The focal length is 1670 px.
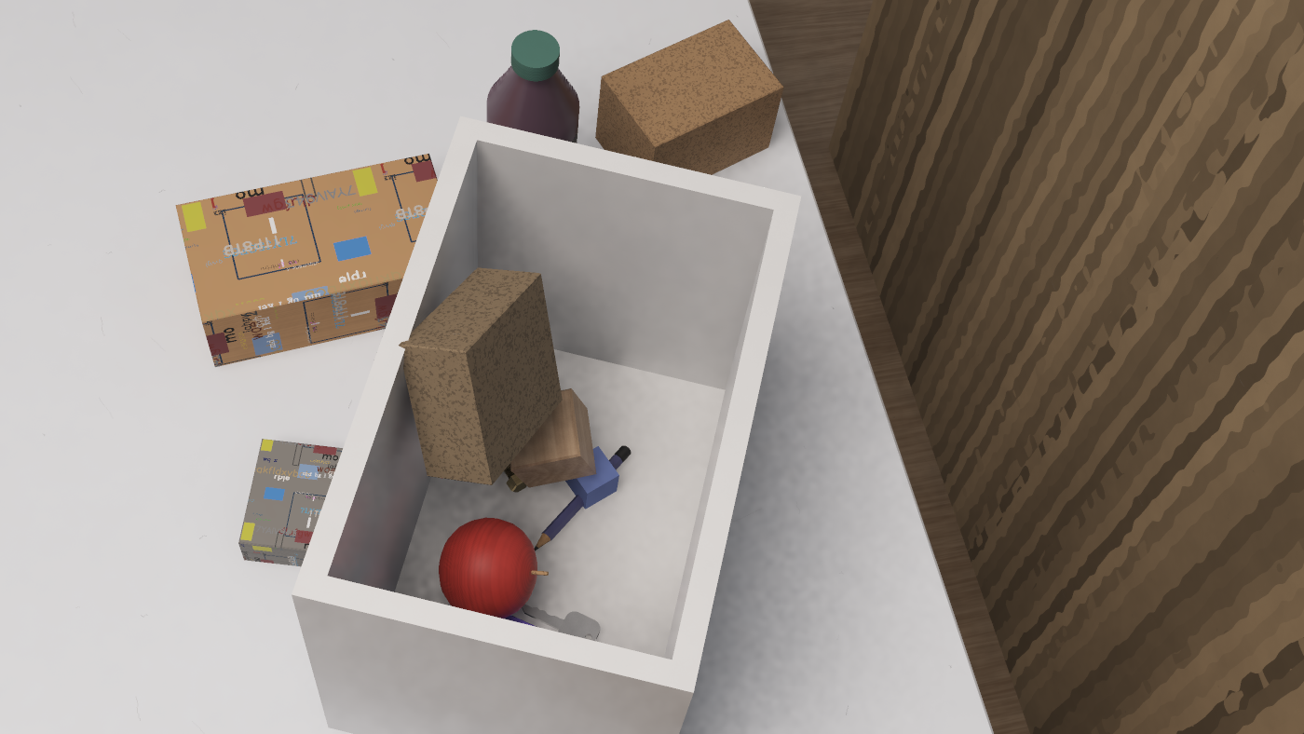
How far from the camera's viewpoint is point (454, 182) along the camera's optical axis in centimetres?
93.1

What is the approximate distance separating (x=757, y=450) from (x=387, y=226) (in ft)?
0.943

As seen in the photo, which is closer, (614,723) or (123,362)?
(614,723)

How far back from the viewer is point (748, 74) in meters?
1.174

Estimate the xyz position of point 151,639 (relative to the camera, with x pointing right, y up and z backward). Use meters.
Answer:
(-0.305, -0.166, -1.015)

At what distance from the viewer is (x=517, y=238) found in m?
1.025

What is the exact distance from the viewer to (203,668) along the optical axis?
1009mm

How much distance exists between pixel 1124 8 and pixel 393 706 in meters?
0.898

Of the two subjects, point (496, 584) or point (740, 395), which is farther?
point (496, 584)

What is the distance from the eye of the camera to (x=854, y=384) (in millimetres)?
1145

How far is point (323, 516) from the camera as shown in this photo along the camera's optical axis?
82.7 cm

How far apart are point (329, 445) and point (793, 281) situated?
343 mm

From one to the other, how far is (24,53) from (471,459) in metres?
0.556

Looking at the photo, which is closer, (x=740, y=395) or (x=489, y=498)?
(x=740, y=395)

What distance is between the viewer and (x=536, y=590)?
1049 mm

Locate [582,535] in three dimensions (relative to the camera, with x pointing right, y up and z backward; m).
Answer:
(-0.045, -0.108, -1.070)

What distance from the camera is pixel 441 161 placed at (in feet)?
3.948
